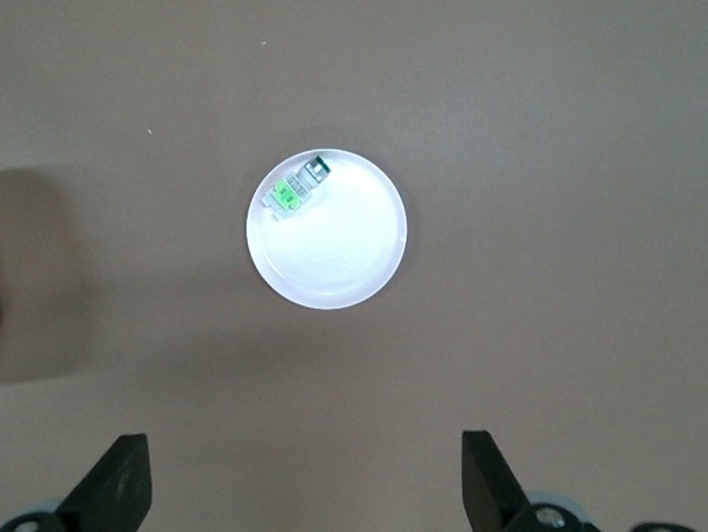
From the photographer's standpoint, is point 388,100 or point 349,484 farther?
point 349,484

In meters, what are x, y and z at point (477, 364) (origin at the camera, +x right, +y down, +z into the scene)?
(0.149, 0.118, 0.648)

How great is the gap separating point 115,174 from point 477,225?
43.1 cm

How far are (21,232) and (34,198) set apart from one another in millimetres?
46

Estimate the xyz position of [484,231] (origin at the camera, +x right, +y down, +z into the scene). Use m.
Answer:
(0.153, -0.041, 0.625)

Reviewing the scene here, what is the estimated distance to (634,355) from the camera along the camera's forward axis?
2.120 ft

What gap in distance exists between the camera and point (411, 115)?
1.991 feet

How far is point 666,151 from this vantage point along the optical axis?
2.010 ft

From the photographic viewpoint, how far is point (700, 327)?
2.104ft

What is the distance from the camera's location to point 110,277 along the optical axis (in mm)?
633

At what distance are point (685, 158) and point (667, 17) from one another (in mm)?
160

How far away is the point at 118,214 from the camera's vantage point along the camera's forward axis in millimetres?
622

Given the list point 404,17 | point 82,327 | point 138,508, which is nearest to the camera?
point 138,508

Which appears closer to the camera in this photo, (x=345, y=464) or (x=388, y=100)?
(x=388, y=100)

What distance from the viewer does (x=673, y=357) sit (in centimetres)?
64.6

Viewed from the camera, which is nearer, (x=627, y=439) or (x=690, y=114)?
(x=690, y=114)

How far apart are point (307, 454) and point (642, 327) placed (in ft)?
1.43

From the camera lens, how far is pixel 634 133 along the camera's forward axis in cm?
61.0

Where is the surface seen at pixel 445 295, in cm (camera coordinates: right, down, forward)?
(10.9, 3.5, 63.6)

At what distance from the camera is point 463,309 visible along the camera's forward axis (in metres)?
0.64

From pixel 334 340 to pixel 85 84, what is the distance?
0.42 m

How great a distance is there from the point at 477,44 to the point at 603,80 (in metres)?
0.15

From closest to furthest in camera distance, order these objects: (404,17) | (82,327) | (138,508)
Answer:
1. (138,508)
2. (404,17)
3. (82,327)
